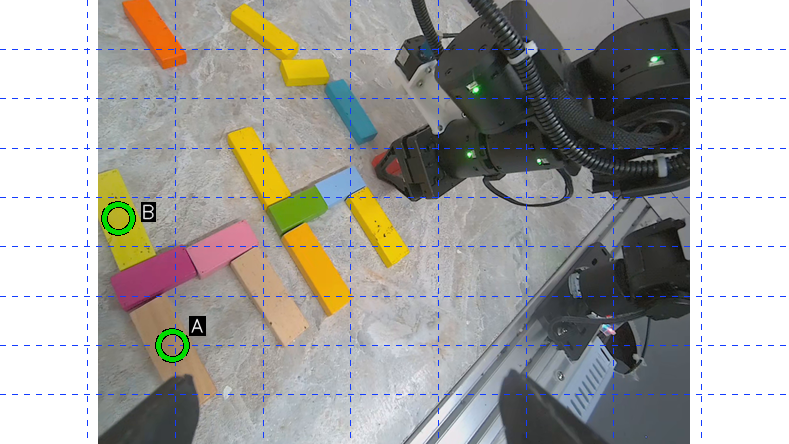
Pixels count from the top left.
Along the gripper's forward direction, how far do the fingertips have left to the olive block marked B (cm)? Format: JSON {"value_cm": 18.8}
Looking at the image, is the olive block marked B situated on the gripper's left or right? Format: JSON {"value": "left"}
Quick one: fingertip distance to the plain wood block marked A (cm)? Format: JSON {"value_cm": 23.0}
